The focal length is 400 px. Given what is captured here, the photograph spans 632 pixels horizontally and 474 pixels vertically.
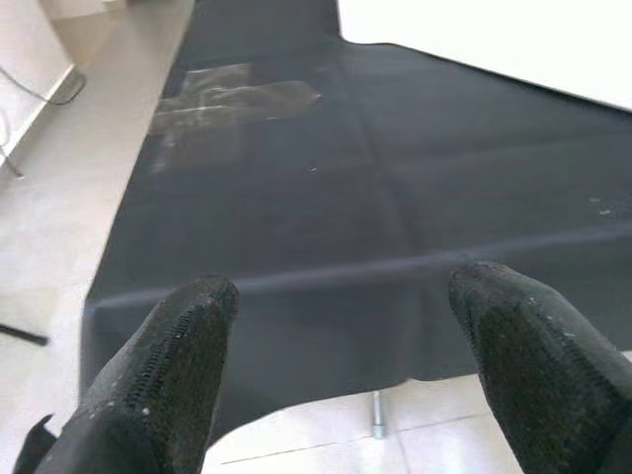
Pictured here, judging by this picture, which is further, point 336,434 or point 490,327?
point 336,434

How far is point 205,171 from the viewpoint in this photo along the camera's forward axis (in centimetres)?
32.2

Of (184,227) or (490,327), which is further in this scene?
(184,227)

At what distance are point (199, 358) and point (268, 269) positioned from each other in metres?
0.174

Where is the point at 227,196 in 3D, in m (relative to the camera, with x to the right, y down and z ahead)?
(-0.068, -0.030, 0.299)

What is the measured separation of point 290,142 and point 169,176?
0.102 m

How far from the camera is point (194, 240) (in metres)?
0.271

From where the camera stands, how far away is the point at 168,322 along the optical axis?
0.073 m

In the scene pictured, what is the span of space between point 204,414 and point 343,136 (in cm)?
28.4

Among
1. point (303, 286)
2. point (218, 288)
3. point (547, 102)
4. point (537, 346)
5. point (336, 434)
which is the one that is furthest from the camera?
point (336, 434)

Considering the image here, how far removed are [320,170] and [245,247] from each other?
88mm

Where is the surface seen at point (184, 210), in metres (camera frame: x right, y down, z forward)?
(-0.098, -0.018, 0.293)

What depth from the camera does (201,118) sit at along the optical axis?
14.91 inches

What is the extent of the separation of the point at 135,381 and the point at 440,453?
2.779ft

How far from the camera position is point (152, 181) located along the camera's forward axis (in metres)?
0.320

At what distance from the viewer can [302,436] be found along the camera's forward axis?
2.660 ft

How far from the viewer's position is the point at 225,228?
0.276m

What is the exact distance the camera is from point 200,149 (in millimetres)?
343

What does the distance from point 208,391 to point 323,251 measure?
0.578 ft

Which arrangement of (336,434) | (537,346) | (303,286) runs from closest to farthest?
(537,346) < (303,286) < (336,434)

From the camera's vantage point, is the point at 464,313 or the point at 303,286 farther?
the point at 303,286

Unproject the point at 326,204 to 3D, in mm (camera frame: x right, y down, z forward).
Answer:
(5, -22, 282)

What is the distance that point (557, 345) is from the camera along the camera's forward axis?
0.212 ft
